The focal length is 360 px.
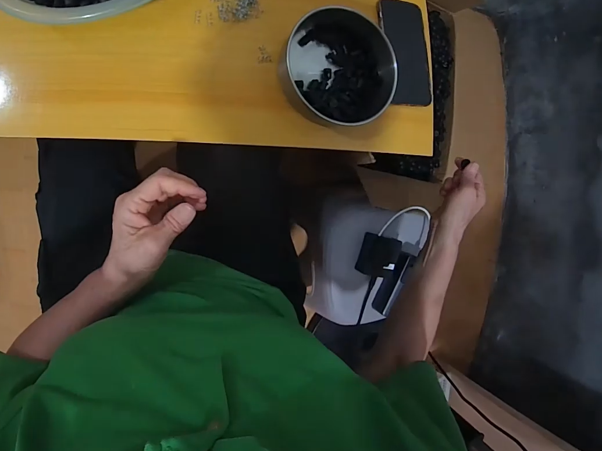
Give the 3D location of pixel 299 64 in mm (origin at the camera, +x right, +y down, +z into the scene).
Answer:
(2, -185, 385)

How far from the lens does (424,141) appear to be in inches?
18.14

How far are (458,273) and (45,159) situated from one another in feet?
4.581

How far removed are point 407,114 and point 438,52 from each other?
49.0 centimetres

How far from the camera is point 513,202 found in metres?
1.149

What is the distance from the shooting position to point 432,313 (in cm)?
43.9

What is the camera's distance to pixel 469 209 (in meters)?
0.436

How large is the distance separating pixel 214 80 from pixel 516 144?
1173 millimetres

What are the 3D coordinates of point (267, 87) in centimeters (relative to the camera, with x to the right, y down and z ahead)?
(-3.5, -15.2, 37.5)

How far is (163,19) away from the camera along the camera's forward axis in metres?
0.323

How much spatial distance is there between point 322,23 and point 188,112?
0.634ft

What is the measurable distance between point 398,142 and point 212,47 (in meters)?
0.259

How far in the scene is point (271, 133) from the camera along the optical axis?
15.10 inches

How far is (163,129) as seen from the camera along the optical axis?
13.50 inches

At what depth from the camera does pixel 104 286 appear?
288mm

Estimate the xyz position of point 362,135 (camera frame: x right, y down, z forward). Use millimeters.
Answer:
(77, -107, 426)

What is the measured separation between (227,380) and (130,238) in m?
0.147

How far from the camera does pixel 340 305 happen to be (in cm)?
71.0
